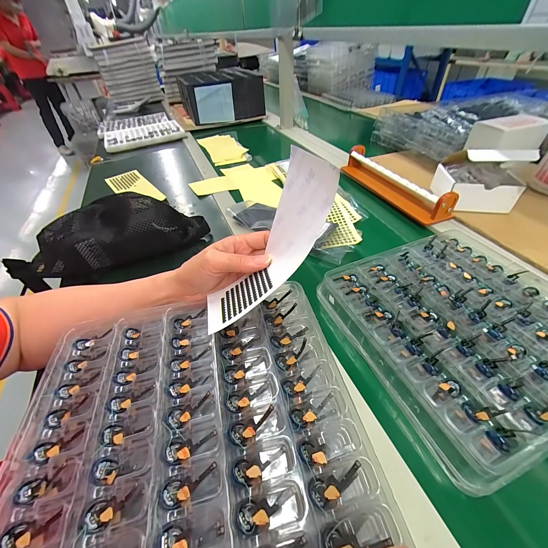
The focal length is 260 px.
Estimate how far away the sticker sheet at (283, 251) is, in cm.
24.7
